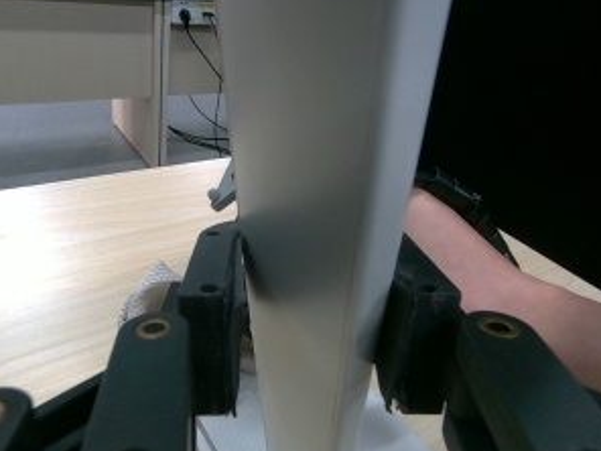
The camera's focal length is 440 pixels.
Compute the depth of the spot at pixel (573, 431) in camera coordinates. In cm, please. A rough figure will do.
around 5 cm
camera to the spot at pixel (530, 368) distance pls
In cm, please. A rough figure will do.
around 6 cm
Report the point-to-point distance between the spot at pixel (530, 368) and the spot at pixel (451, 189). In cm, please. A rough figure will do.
around 15 cm
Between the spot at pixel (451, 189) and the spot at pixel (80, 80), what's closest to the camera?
the spot at pixel (451, 189)
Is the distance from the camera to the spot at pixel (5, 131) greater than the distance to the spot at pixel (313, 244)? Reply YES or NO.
YES
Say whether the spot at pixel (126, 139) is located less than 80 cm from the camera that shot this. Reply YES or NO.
NO
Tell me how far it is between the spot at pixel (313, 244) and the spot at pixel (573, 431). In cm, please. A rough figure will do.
around 4 cm
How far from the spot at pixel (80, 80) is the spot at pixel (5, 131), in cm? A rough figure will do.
around 73 cm
